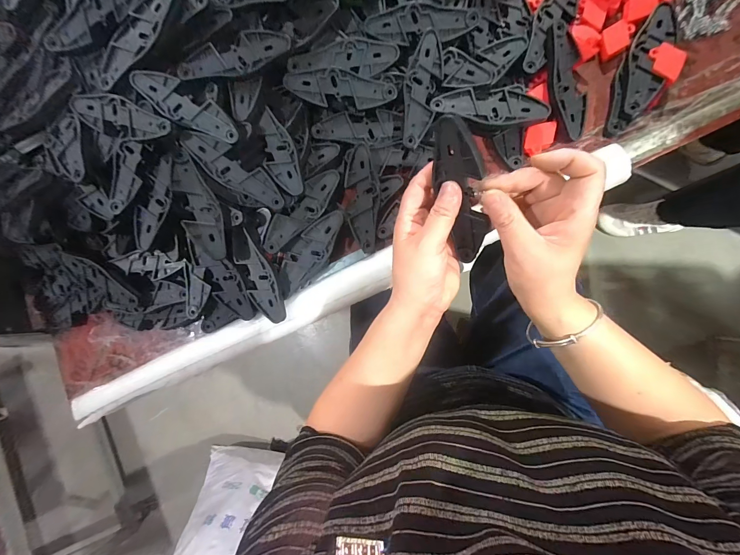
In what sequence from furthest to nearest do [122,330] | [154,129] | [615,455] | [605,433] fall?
[122,330]
[154,129]
[605,433]
[615,455]

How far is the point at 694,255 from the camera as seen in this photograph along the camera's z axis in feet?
3.16

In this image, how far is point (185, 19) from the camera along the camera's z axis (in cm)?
32.3

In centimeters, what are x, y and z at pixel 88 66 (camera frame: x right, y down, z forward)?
(-31.2, -23.4, 34.4)

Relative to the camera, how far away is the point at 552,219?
245 millimetres

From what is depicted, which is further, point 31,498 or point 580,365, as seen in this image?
point 31,498

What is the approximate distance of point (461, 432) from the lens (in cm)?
24.1

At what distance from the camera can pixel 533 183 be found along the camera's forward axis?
24.5cm

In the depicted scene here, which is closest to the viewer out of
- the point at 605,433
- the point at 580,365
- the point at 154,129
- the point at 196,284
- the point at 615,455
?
the point at 615,455

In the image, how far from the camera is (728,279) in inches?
35.66

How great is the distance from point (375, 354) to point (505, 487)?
14.0 centimetres

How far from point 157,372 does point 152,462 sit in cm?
111.2

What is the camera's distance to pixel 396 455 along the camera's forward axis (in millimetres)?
229

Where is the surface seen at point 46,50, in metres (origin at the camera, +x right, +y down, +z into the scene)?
(-0.365, -0.256, 0.351)

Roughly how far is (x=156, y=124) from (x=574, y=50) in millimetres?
464

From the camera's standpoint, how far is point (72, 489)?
1194 mm

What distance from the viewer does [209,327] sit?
0.40 m

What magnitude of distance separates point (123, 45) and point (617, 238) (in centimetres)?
121.2

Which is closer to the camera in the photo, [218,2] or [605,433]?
[605,433]

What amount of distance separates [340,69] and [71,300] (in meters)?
0.47

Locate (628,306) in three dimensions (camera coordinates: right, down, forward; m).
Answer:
(0.830, 0.093, 0.999)

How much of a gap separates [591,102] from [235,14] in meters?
0.41
